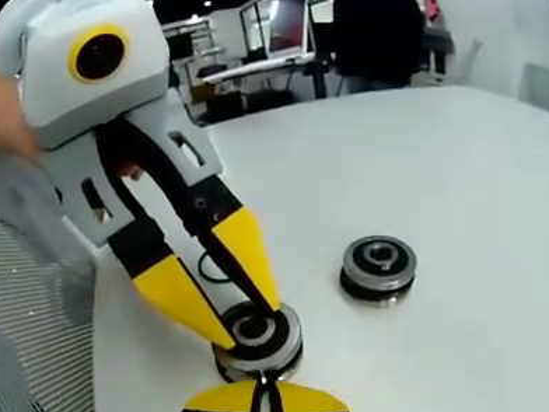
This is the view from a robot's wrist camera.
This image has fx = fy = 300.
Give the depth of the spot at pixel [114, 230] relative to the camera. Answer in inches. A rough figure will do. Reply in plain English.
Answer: The distance from the camera to the spot at pixel [114, 230] is 4 inches.
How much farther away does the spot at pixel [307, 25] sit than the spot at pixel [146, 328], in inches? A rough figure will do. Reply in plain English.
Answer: In this image, the spot at pixel [307, 25] is behind the spot at pixel [146, 328] by roughly 17 inches.
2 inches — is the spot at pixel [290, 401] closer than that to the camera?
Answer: no
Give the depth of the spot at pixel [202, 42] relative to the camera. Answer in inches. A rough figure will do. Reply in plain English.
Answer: The distance from the camera to the spot at pixel [202, 42] is 161 inches.
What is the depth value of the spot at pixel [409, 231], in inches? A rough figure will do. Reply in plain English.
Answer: Measured from the camera, the spot at pixel [409, 231] is 8 inches away.
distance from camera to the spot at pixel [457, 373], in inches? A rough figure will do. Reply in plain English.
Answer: The distance between the lens and the spot at pixel [457, 373] is 4 inches.
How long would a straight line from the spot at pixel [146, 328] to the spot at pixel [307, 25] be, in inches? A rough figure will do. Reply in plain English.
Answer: Measured in 3D, the distance from the spot at pixel [146, 328] to the spot at pixel [307, 25] is 26 inches.
